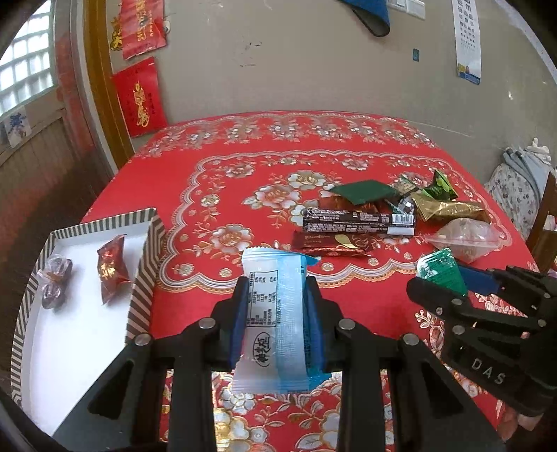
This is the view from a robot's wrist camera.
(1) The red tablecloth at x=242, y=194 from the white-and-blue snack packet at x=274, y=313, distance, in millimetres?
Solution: 220 mm
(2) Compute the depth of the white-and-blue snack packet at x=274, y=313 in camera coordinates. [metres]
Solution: Approximately 0.099 m.
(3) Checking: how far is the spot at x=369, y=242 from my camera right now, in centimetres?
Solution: Around 22.0 cm.
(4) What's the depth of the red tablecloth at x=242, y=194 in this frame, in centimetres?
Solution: The camera is 29.6 cm from the red tablecloth at x=242, y=194.
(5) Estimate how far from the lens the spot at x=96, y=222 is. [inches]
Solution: That's 8.3 in.
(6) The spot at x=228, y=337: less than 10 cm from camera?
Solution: Yes
